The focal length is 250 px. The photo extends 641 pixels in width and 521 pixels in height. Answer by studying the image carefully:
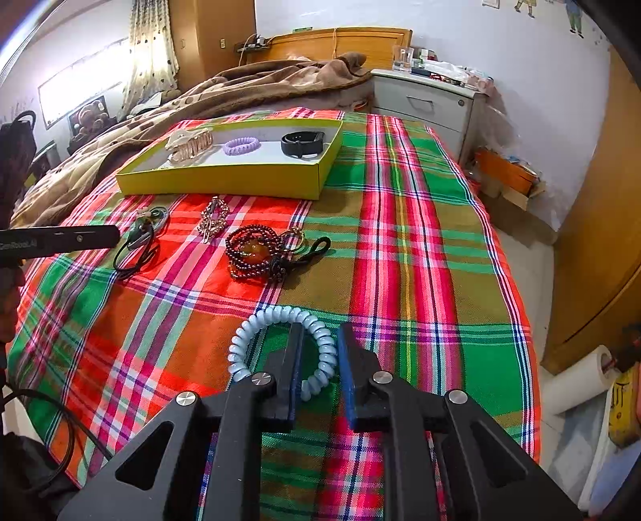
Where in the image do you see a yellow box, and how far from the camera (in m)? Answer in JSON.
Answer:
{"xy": [224, 182], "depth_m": 0.208}

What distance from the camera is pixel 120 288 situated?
145 mm

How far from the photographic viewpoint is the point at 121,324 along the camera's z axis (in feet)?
0.418

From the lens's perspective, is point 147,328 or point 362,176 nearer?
point 147,328

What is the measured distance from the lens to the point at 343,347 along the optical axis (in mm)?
98

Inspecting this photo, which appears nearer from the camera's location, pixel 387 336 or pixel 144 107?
pixel 387 336

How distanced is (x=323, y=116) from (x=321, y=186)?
25.3 cm

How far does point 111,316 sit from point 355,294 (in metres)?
0.174

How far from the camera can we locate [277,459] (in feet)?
0.280

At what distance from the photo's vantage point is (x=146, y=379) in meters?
0.106

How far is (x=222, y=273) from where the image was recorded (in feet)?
0.519

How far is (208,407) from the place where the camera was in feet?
0.214

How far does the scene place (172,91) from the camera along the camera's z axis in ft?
5.335

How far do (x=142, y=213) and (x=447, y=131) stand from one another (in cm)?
91.4

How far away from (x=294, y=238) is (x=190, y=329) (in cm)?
9.6

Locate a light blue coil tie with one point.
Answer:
[280, 317]

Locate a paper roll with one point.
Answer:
(576,378)

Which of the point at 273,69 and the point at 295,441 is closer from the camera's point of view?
the point at 295,441

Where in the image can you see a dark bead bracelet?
[256, 251]

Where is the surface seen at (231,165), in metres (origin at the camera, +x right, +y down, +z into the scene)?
(-0.075, -0.090, 0.191)

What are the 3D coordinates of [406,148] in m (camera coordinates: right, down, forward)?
(0.116, -0.158, 0.282)
